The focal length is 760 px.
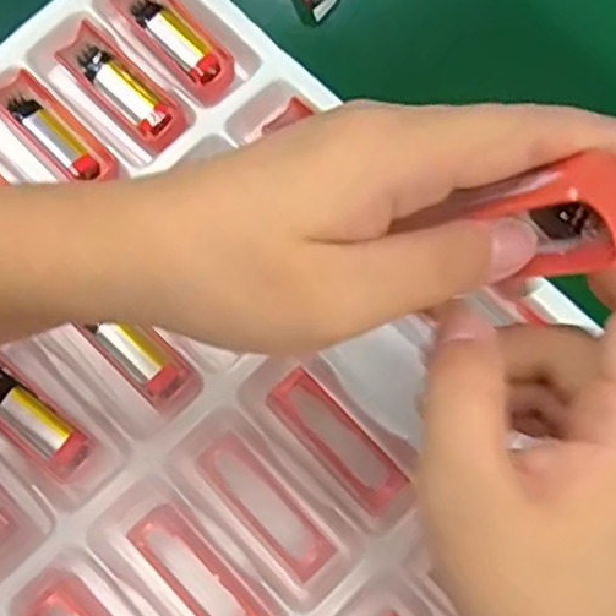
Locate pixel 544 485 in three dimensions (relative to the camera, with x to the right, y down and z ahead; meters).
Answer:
(0.066, 0.051, 0.216)

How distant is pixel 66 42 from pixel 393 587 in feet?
1.134

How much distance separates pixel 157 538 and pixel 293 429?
85mm

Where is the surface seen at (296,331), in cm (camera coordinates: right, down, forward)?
(-0.4, 0.7, 22.0)

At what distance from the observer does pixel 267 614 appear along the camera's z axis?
344mm

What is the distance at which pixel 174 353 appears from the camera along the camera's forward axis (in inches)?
15.09

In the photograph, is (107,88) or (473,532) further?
(107,88)

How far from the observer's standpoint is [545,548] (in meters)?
0.211

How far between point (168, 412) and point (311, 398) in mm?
72

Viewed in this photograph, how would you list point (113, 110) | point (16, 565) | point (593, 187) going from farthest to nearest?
point (113, 110), point (16, 565), point (593, 187)

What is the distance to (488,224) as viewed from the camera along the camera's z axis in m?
0.227

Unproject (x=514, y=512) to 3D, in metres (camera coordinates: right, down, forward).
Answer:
(0.056, 0.056, 0.209)

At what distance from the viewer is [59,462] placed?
0.363 meters

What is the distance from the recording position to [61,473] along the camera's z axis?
1.184ft

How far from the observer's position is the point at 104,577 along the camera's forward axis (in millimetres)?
348

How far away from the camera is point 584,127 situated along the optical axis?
22.2cm

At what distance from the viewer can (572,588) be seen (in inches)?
8.49

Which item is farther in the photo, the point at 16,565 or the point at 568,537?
the point at 16,565

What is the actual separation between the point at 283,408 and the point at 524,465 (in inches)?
6.88

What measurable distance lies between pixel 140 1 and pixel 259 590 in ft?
1.090

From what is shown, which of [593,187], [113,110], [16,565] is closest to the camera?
[593,187]

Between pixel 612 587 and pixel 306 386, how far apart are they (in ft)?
0.619
